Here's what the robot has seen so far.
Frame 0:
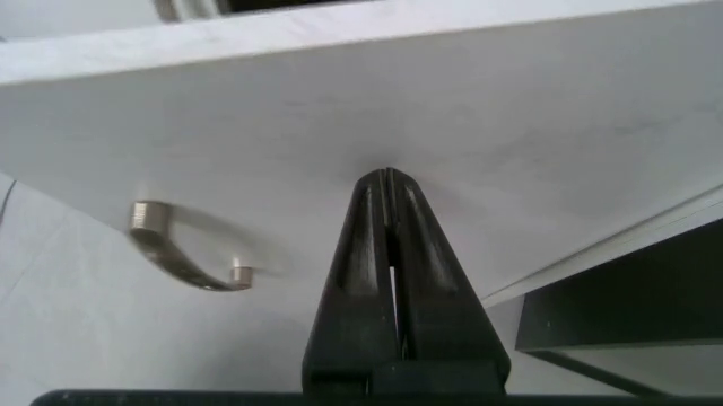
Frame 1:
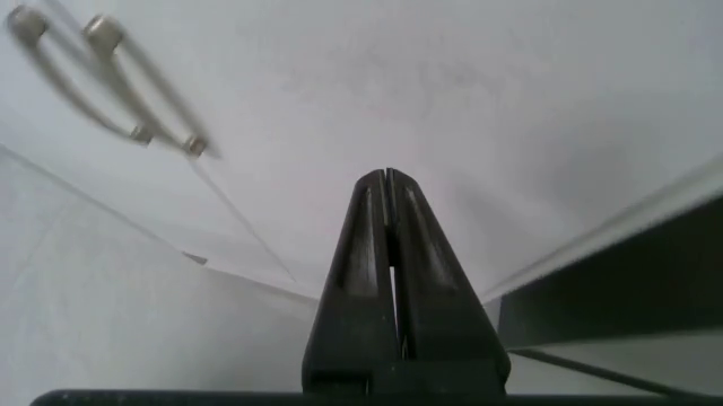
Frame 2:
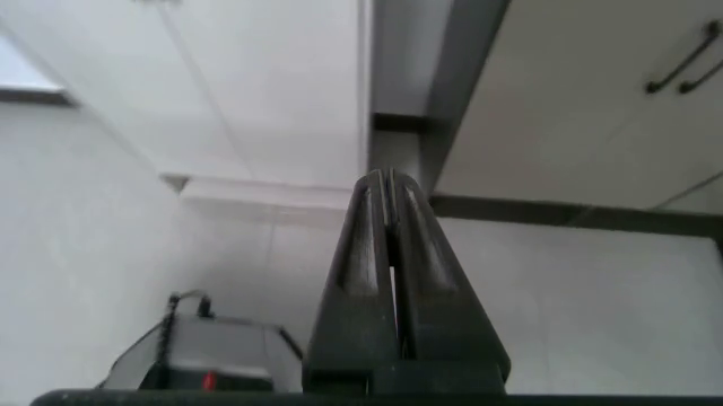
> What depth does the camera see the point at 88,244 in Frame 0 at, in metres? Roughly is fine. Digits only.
0.94
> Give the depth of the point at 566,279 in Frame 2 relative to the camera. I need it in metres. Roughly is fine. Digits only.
1.11
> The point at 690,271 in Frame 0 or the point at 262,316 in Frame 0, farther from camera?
point at 262,316 in Frame 0
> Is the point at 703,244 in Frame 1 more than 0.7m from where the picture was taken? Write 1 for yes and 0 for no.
0
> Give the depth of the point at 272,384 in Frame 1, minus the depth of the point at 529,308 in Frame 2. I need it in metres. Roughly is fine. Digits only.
-0.23
